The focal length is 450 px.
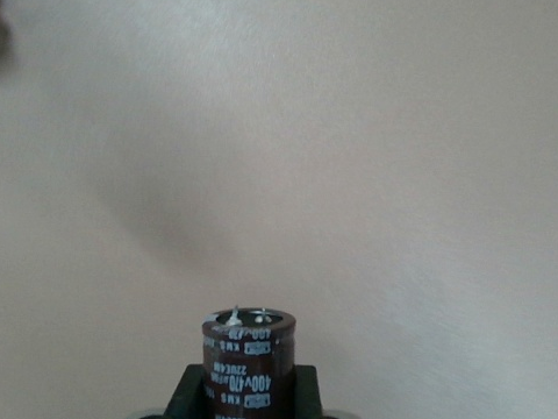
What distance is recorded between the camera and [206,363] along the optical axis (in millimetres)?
139

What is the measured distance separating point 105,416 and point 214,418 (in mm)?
156

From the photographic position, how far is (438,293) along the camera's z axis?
0.817 ft

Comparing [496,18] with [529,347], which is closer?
[496,18]

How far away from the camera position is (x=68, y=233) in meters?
0.24

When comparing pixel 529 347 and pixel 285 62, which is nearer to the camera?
pixel 285 62

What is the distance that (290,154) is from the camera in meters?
0.24

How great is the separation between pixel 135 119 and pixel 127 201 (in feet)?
0.14

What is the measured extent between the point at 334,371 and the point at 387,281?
0.06m

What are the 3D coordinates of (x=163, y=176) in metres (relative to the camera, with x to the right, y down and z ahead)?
(-0.061, -0.017, 0.238)

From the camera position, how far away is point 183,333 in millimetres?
249

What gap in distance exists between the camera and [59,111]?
0.23m

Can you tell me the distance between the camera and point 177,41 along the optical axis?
0.754 ft

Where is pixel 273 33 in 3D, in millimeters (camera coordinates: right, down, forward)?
(-3, -88, 230)

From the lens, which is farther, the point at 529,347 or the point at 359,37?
the point at 529,347

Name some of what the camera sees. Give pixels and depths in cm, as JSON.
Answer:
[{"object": "dark-brown electrolytic capacitor", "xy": [249, 386], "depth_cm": 12.9}]

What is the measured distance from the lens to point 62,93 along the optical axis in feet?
0.76

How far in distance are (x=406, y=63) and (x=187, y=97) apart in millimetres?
113
